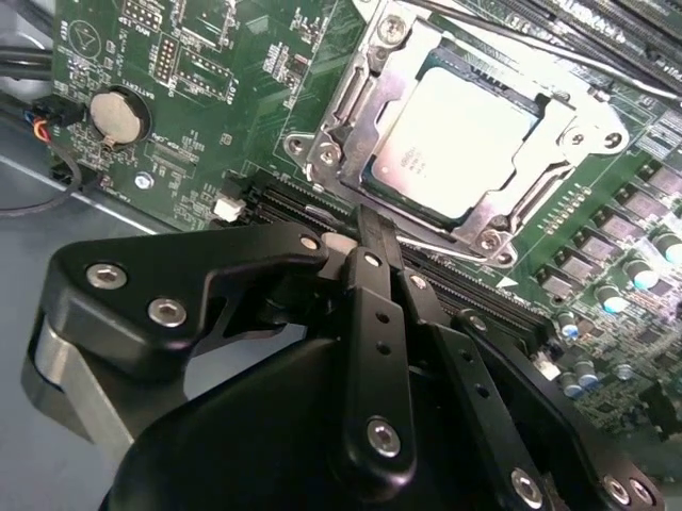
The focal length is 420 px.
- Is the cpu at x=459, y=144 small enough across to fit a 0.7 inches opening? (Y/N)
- N
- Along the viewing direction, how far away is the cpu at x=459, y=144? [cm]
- Approx. 14 centimetres
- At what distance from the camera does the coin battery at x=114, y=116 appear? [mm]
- Approx. 161 millimetres
